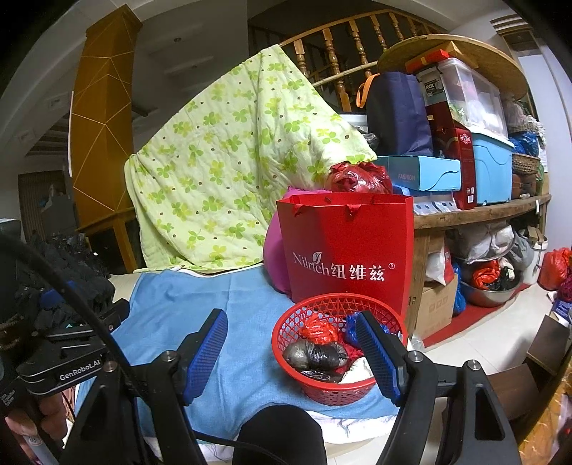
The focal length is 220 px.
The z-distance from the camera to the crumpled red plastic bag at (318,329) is 0.410 m.
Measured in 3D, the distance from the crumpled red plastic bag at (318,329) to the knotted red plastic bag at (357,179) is 0.434 m.
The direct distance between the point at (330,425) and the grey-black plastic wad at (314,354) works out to 0.169 m.
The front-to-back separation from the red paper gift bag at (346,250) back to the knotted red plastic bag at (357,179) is 0.135 m.
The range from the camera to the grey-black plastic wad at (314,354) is 0.335 m.
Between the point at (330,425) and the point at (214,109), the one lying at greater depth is the point at (214,109).
